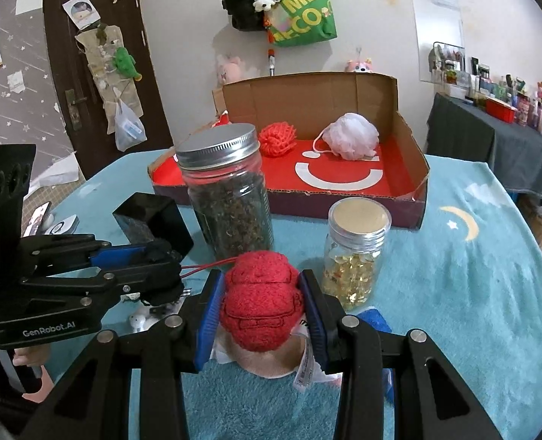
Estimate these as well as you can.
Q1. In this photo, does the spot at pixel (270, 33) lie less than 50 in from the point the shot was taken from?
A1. yes

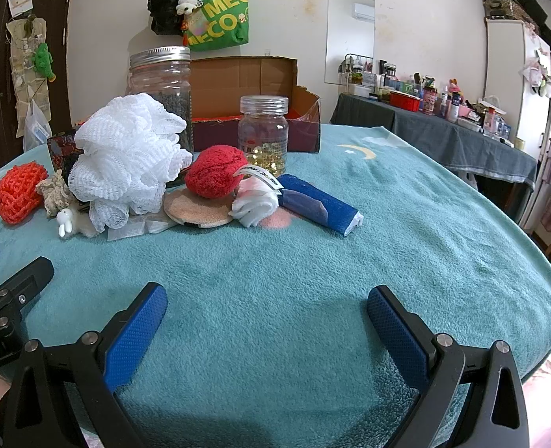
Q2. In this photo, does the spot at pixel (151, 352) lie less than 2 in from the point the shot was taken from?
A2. no

